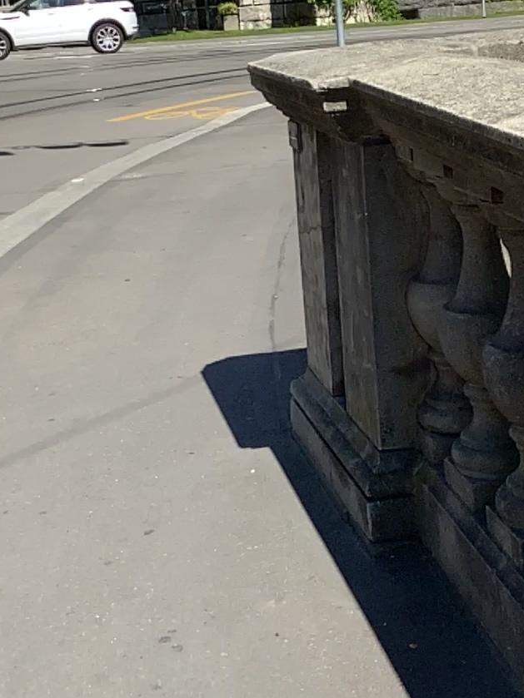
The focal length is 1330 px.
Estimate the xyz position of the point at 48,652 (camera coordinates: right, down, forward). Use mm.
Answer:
(-426, 605, 2720)

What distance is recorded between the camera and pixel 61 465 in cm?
366

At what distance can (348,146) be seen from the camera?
2.87 metres

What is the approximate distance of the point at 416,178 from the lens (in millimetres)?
2523

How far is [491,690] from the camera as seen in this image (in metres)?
2.43

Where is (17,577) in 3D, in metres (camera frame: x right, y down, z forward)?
(-0.55, 0.51, 3.05)

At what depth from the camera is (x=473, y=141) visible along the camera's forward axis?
7.08 ft

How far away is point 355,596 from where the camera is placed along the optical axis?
284 centimetres

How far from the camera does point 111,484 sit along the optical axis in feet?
11.6

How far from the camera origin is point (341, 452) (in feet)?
10.5

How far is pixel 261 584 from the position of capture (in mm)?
2930
